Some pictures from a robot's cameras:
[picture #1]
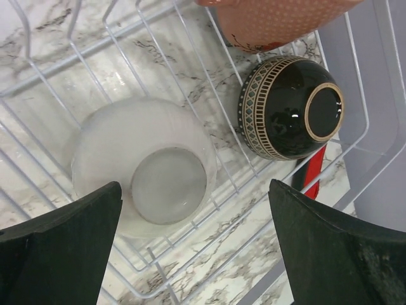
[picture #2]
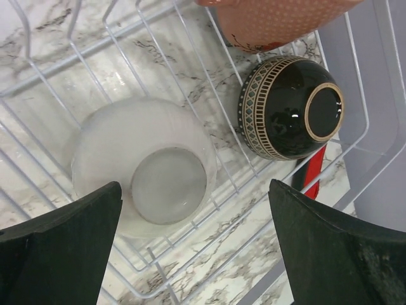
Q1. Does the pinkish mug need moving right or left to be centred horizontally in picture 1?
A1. Left

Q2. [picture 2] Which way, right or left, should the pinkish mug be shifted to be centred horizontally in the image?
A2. Left

